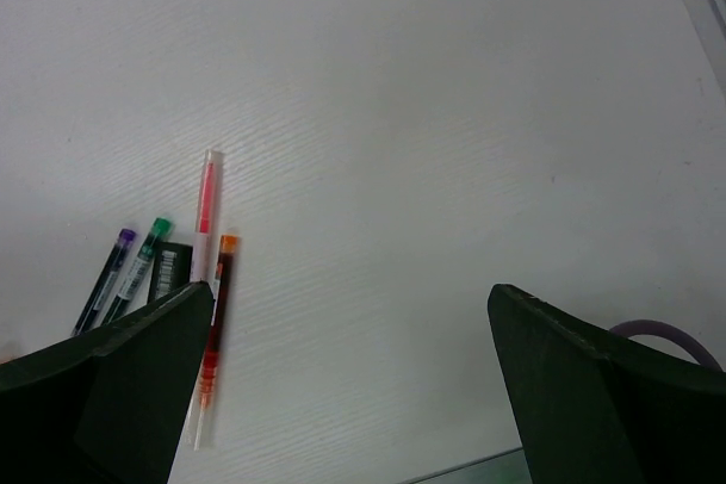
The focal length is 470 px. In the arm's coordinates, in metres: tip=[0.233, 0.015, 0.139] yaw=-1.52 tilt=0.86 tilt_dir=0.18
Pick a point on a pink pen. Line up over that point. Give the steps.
Pink pen: pixel (206, 199)
Where the gripper would land: (386, 260)
Error right in the picture: about -0.113 m
Error up in the picture: about 0.039 m
Picture right, in the arm's axes = (cos(yaw), sin(yaw)) = (cos(-1.52), sin(-1.52)) = (0.051, -0.999)
Picture up, in the arm's axes = (-sin(yaw), cos(yaw)) = (0.999, 0.051)
Move = error right * picture right + error up * picture up = -0.113 * (0.051, -0.999) + 0.039 * (0.999, 0.051) = (0.033, 0.115) m
Target = tip + move = (0.233, 0.015) + (0.033, 0.115) = (0.266, 0.130) m
Length of the move = sqrt(0.033^2 + 0.115^2) = 0.120 m
Lined up to begin with (within 0.02 m)? 0.120 >= 0.02, so no
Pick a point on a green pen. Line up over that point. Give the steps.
Green pen: pixel (162, 227)
Where the gripper would land: (386, 260)
Error right in the picture: about -0.144 m
Error up in the picture: about 0.021 m
Picture right, in the arm's axes = (cos(yaw), sin(yaw)) = (cos(-1.52), sin(-1.52)) = (0.051, -0.999)
Picture up, in the arm's axes = (-sin(yaw), cos(yaw)) = (0.999, 0.051)
Move = error right * picture right + error up * picture up = -0.144 * (0.051, -0.999) + 0.021 * (0.999, 0.051) = (0.014, 0.145) m
Target = tip + move = (0.233, 0.015) + (0.014, 0.145) = (0.247, 0.160) m
Length of the move = sqrt(0.014^2 + 0.145^2) = 0.146 m
Lined up to begin with (within 0.02 m)? 0.146 >= 0.02, so no
